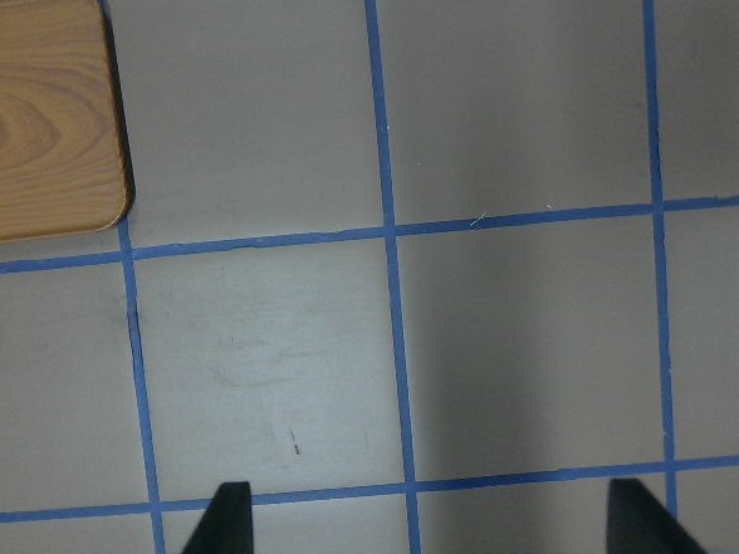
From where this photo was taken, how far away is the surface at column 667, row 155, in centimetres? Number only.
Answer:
51.4
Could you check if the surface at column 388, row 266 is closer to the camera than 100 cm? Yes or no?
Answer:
Yes
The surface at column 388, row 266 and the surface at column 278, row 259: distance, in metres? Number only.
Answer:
0.101
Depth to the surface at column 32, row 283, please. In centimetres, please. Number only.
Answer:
54.2
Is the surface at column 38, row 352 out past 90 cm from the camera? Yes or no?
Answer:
No
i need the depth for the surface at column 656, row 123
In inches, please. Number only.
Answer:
20.2
